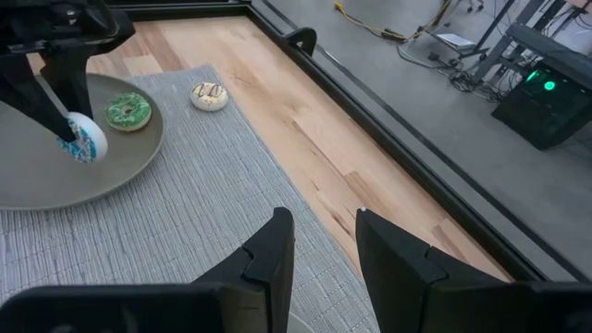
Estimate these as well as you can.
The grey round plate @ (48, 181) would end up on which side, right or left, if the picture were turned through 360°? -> left
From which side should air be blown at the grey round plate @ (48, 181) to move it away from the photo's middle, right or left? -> right
